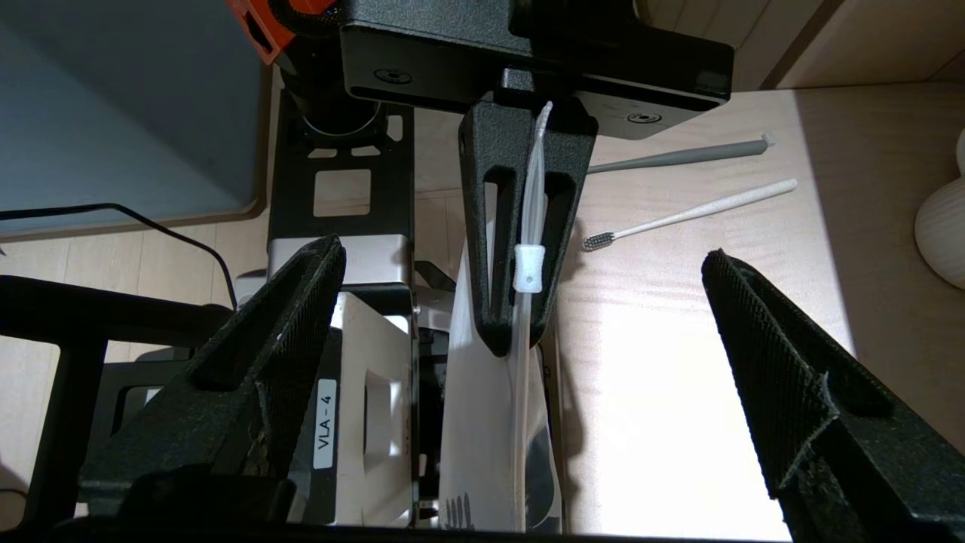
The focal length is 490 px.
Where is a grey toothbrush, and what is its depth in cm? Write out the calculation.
Location: (769, 191)
Endpoints: (583, 246), (797, 181)
Size in pixels = √((797 - 583)² + (246 - 181)²) = 224 px
Real size ≈ 18.6 cm
Distance = focal length × real size / size in pixels = 490 × 18.6 / 224 = 40.7 cm
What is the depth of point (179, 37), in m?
1.038
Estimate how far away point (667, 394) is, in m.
0.363
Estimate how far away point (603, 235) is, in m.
0.401
